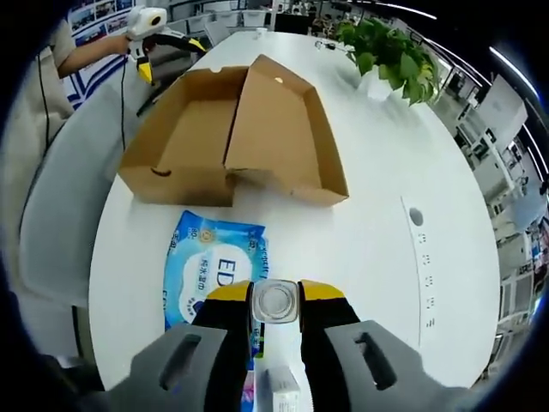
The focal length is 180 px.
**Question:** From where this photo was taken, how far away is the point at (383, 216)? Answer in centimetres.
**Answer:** 26.6cm

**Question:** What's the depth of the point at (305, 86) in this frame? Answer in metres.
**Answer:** 0.355m

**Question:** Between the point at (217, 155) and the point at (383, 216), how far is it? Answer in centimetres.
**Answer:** 29.9cm

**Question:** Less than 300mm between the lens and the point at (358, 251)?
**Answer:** yes

